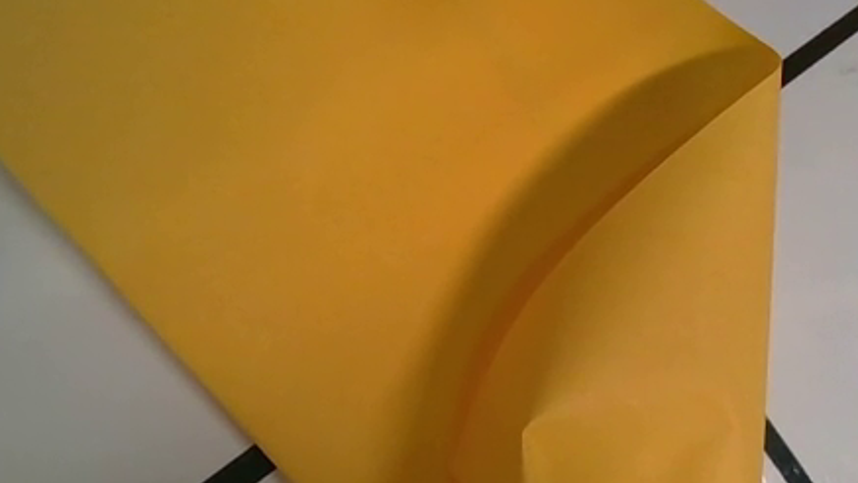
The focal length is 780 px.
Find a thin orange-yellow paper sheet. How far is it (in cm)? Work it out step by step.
Pixel: (434, 195)
Edges: (29, 190), (770, 227)
Size in pixels = sqrt((770 - 29)^2 + (227 - 190)^2) = 742 px
Real size ≈ 9.6 cm
Depth = focal length * real size / size in pixels = 780 * 9.6 / 742 = 10.1 cm
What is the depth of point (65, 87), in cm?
9.4
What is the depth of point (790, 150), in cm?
13.4
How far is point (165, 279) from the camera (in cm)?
9.4
